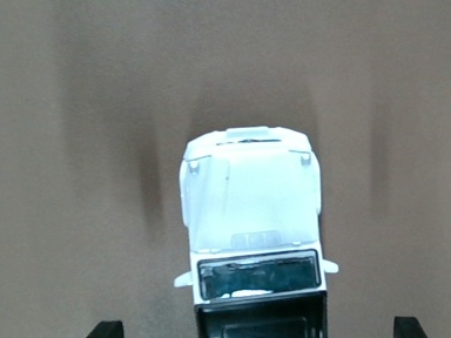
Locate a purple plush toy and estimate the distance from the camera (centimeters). I can't spot any purple plush toy.
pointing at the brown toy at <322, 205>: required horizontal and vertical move I can't answer that: there isn't a brown toy in the photo.
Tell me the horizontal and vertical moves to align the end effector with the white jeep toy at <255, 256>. Pointing the fingers straight at the white jeep toy at <255, 256> calls for a shift of 0.2 centimeters to the left and 2.8 centimeters up.
